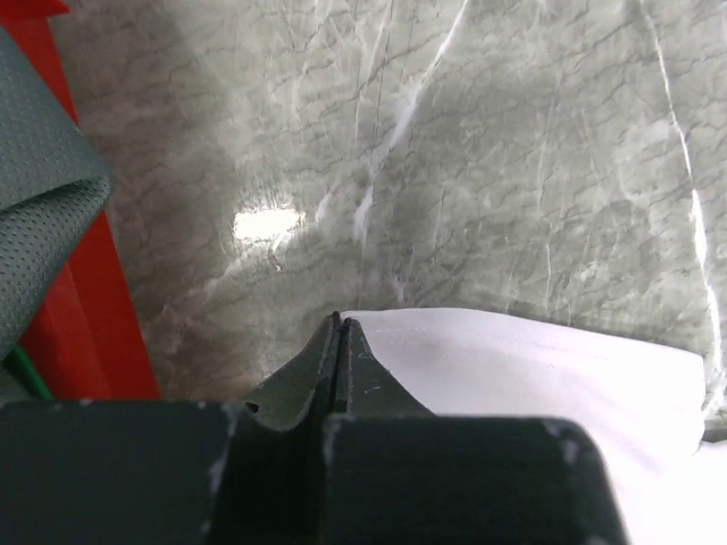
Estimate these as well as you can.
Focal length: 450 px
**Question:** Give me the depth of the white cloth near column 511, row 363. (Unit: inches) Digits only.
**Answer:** 7.4

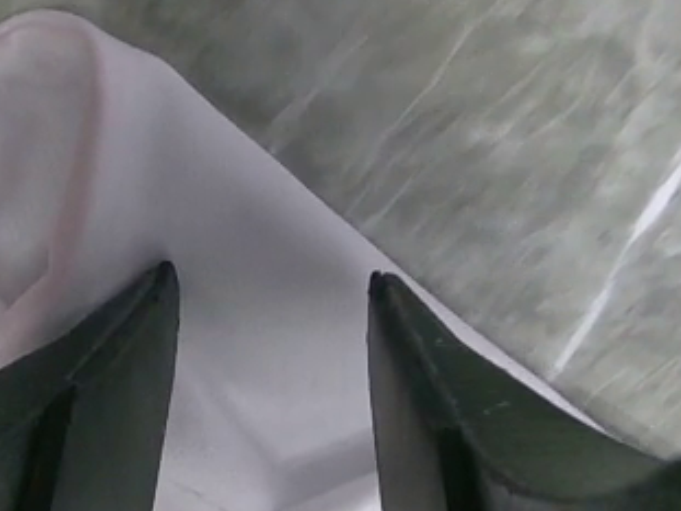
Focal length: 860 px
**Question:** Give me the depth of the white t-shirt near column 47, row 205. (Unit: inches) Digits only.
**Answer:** 5.3

